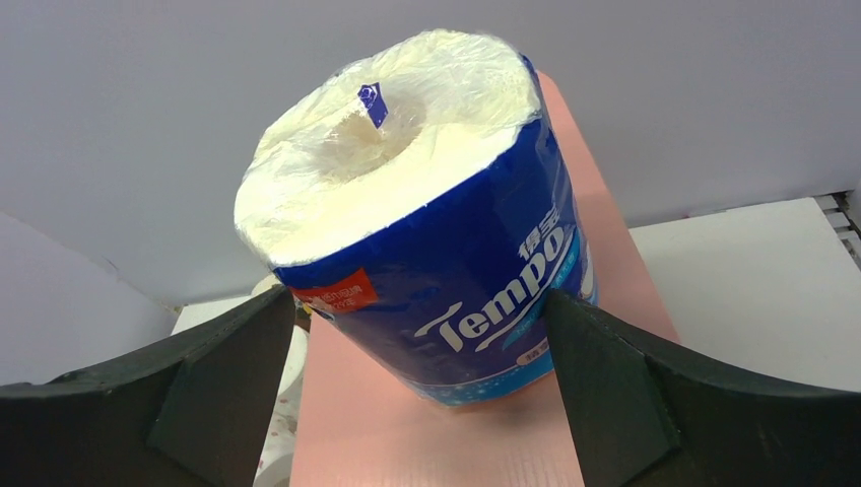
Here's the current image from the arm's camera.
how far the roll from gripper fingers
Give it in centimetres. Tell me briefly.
Straight-line range from the fingertips to the roll: 5.1 centimetres.
